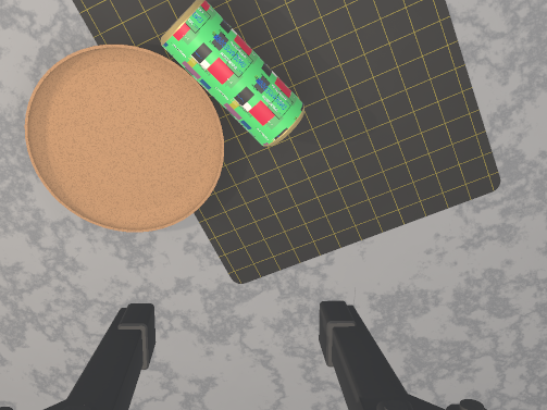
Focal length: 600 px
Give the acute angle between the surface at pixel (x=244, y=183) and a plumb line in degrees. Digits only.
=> 90
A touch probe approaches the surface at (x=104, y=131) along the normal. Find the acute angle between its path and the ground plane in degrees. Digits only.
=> 90
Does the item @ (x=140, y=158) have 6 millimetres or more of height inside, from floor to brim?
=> yep
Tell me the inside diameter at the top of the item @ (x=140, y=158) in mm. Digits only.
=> 186
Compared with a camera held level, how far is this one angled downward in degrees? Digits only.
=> 63
